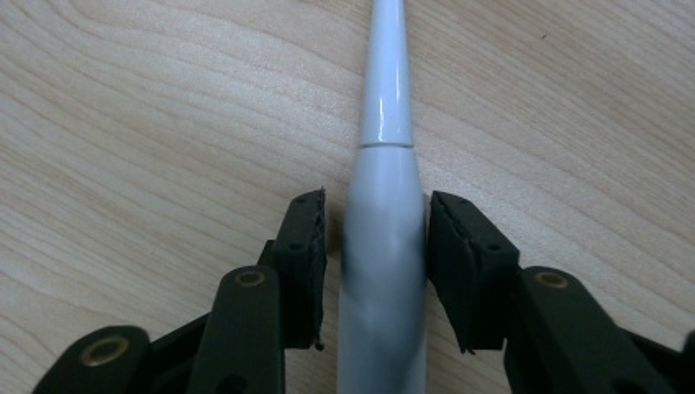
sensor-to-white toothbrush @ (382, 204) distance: 84 mm
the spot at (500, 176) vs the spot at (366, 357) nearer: The spot at (366, 357)
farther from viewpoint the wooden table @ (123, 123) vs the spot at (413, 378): The wooden table @ (123, 123)
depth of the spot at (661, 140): 112 mm
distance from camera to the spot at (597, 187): 112 mm
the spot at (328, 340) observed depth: 114 mm
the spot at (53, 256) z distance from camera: 116 mm
